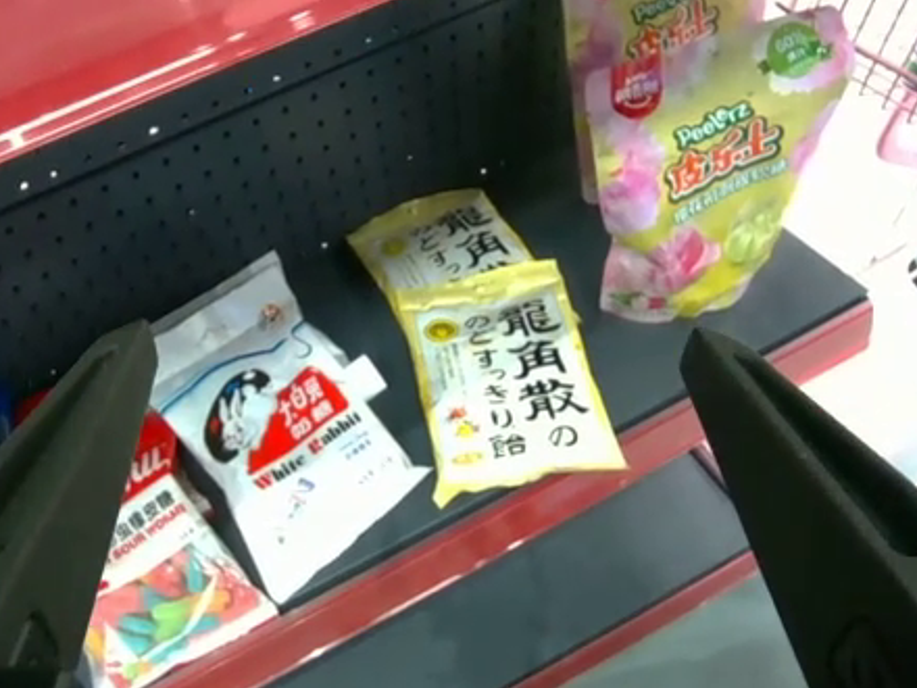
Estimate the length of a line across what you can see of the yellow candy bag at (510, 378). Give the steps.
True size ≈ 12.4 cm
Edge pixels: (421, 397), (586, 362)
Apparent size = √((586 - 421)² + (397 - 362)²) = 169 px
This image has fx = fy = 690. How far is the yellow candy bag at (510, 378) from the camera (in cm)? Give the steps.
Depth = focal length · true size / apparent size = 690 · 12.4 / 169 = 50.6 cm
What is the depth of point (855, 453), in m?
0.095
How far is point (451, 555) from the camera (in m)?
0.486
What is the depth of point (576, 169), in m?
0.649
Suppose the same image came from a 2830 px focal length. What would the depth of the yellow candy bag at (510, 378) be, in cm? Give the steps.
Depth = focal length · true size / apparent size = 2830 · 12.4 / 169 = 207.6 cm
